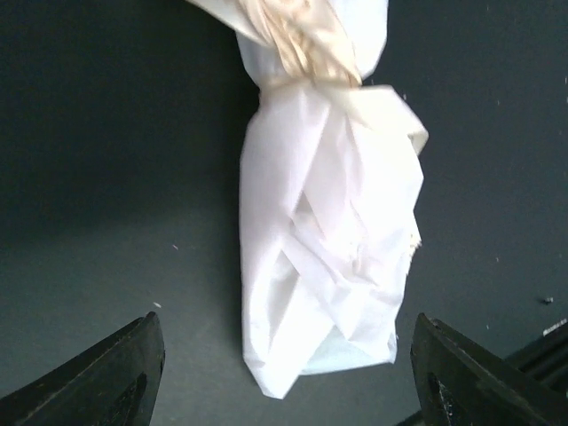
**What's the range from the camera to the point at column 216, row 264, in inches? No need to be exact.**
8 inches or so.

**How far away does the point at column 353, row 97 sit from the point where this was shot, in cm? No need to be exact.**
About 16 centimetres.

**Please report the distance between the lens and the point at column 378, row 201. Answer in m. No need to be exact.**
0.18 metres.

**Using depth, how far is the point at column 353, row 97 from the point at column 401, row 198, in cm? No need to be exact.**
The distance is about 6 centimetres.

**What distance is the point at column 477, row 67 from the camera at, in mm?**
It's roughly 297 millimetres from the lens.

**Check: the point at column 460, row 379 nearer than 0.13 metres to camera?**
yep

